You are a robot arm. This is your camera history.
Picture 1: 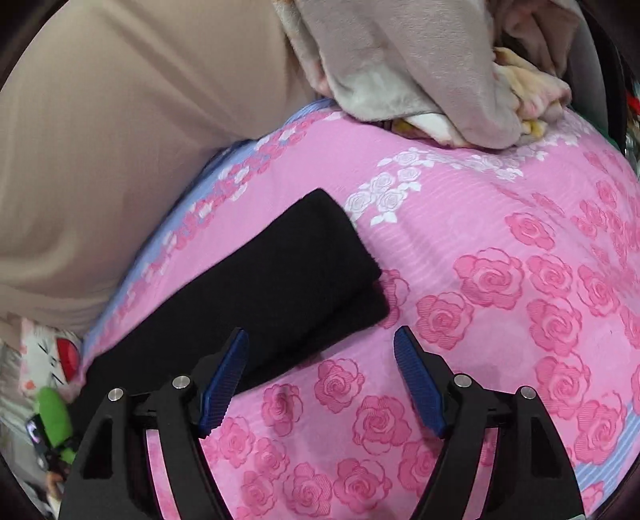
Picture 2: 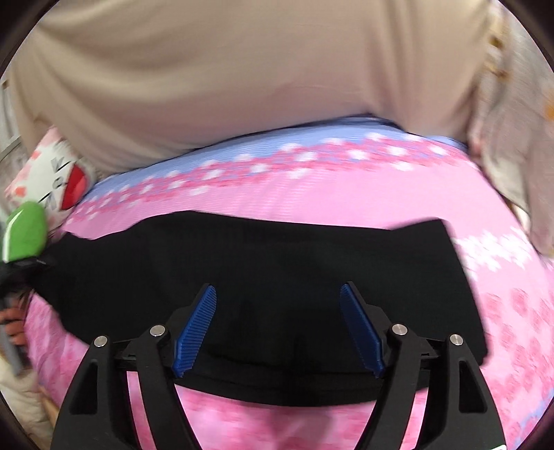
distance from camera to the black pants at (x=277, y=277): 9 in.
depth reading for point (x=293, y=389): 6 in.
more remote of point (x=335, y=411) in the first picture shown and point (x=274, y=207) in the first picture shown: Point (x=274, y=207) in the first picture shown.
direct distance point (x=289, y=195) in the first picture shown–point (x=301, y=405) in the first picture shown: 8 in.
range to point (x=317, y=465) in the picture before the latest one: 4 in.
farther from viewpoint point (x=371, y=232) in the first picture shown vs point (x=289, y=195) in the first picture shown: Point (x=289, y=195) in the first picture shown.
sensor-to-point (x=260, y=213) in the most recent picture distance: 13 in.
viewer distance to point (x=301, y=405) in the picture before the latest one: 6 in.
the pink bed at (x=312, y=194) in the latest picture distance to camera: 13 in.
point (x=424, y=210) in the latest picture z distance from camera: 11 in.
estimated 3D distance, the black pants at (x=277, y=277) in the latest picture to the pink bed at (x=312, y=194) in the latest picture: 6 in.
